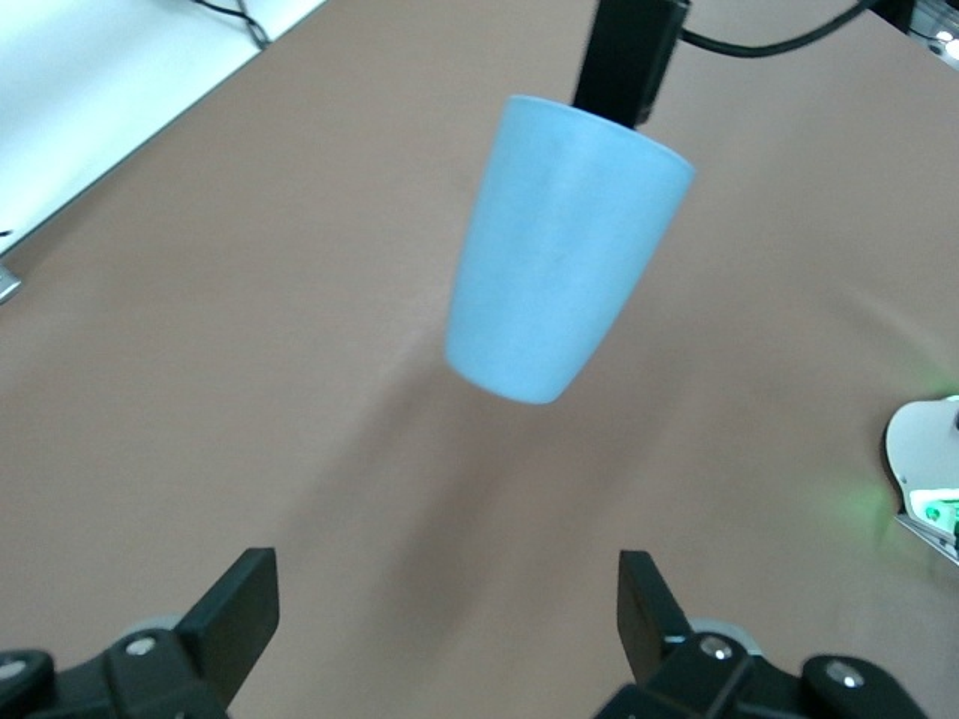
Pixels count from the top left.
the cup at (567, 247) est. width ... 92 millimetres
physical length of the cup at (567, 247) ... 146 millimetres
